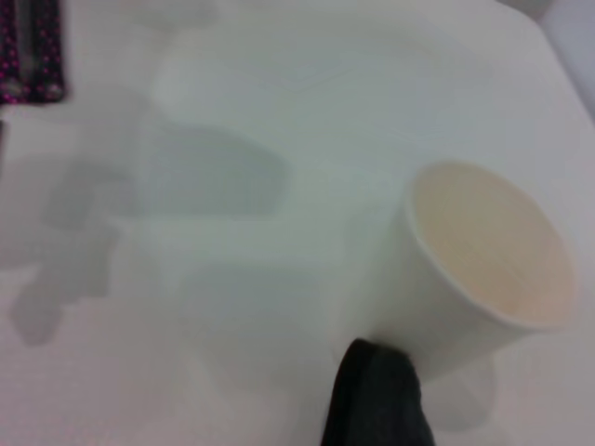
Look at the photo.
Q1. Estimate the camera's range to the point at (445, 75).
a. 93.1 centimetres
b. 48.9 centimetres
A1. b. 48.9 centimetres

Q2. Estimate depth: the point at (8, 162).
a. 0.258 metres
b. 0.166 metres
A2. a. 0.258 metres

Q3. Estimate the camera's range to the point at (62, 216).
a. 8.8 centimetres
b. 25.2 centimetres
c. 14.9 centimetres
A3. b. 25.2 centimetres

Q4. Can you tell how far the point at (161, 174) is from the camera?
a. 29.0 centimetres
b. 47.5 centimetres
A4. a. 29.0 centimetres

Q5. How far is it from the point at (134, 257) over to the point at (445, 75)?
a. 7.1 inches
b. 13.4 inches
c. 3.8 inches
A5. b. 13.4 inches

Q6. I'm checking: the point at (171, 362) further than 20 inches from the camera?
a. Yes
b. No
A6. b. No

